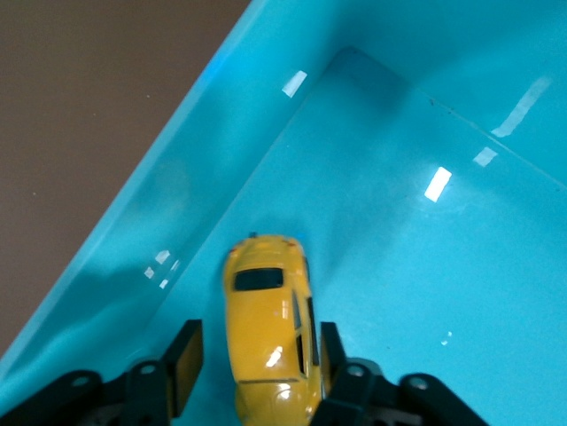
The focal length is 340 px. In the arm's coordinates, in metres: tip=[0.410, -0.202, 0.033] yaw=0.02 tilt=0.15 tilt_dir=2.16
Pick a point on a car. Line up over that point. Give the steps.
Car: at (270, 333)
Where the gripper would land: (263, 339)
Error right in the picture ≈ 0.004 m
Error up in the picture ≈ 0.003 m
Picture right, in the arm's axes = (cos(yaw), sin(yaw)) = (cos(0.02), sin(0.02)) = (1.000, 0.020)
Picture up, in the arm's axes = (-sin(yaw), cos(yaw)) = (-0.020, 1.000)
Move = error right * picture right + error up * picture up = 0.004 * (1.000, 0.020) + 0.003 * (-0.020, 1.000) = (0.004, 0.003) m
Goal = tip + move = (0.410, -0.202) + (0.004, 0.003) = (0.414, -0.199) m
Length of the move = sqrt(0.004^2 + 0.003^2) = 0.005 m
Lined up before the move (within 0.02 m)? 0.005 < 0.02, so yes
